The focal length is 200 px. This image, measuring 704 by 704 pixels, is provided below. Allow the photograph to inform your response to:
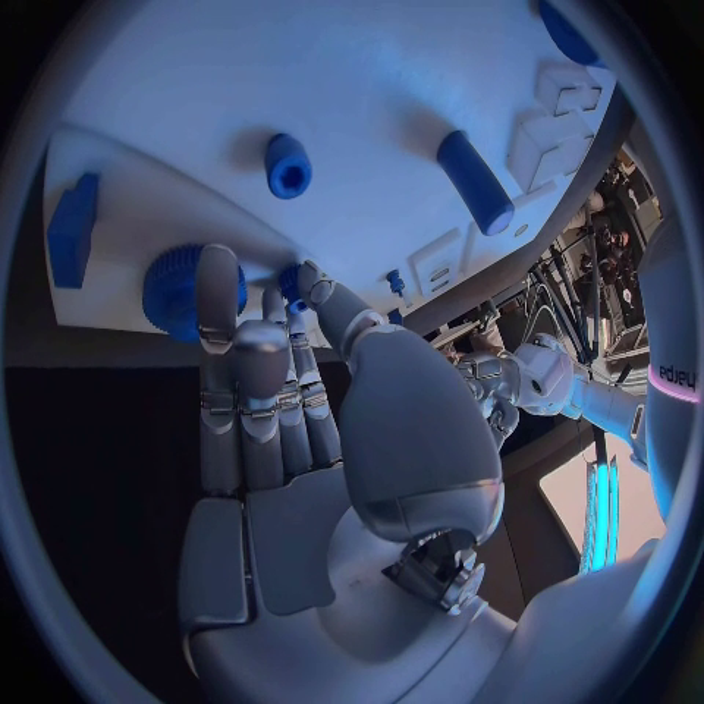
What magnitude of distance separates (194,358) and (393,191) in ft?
0.710

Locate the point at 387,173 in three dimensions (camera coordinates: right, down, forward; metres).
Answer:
(0.018, -0.063, 0.073)

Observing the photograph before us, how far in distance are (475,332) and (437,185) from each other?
5.450 feet

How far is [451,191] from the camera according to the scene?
0.313ft

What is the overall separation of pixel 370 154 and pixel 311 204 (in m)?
0.031

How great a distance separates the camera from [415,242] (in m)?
0.145

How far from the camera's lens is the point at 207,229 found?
69 mm

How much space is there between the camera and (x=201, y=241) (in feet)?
0.236

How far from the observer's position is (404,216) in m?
0.108

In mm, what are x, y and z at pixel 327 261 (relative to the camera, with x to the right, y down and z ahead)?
(-12, -48, 126)

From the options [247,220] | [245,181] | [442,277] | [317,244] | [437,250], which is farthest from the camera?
[442,277]

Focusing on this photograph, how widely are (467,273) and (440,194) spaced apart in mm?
195

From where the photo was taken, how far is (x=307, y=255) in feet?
0.371

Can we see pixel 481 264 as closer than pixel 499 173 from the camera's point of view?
No

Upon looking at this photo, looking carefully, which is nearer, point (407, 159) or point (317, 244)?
point (407, 159)

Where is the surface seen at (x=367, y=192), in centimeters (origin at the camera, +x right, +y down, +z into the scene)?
(1.0, -6.0, 8.1)

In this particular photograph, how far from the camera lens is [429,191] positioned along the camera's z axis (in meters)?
0.091

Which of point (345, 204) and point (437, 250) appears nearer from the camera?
point (345, 204)

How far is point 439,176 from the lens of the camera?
0.265 ft

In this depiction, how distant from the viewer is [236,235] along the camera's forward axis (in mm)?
80

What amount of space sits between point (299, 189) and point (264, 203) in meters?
0.026

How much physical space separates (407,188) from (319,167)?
48mm

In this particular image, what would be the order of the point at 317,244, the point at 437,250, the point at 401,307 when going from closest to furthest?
the point at 317,244
the point at 437,250
the point at 401,307
